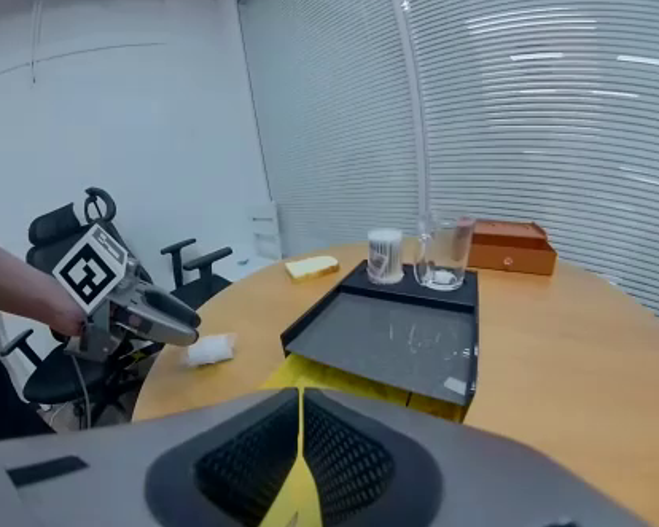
depth of the black tray-like lid at 400,335 The black tray-like lid at 400,335 sits about 27.2 centimetres away.
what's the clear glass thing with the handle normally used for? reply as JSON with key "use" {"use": "holding drinks"}
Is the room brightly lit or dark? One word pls Bright
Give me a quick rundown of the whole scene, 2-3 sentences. A round wooden table stands in a room with closed blinds and a black office chair. On it are a dark tray, a clear glass mug, a white patterned cup, a brown box, a slice of bread and a small white wrapped item. A person's arm comes in from the left with a hand-held gripper carrying a black-and-white marker, and another gripper is in the foreground.
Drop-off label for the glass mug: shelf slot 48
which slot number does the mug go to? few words Shelf slot 48
Is point 194,220 less than 70 centimetres out from the lens? Return a boolean. False
